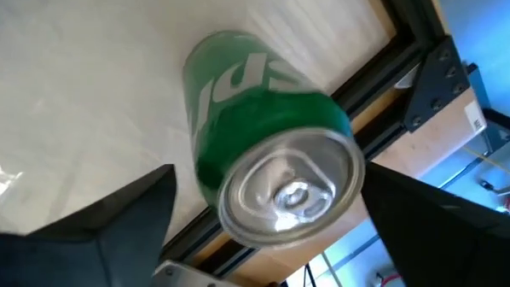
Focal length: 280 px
To be in line with the black frame rail at (398,31), the fingertips should slide 11 cm to the right.
In the pointing direction, the distance still to close between the jaws and the black frame rail at (398,31) is 13 cm.
To be aimed dead at the black frame rail at (398,31), I should move in my camera view up.
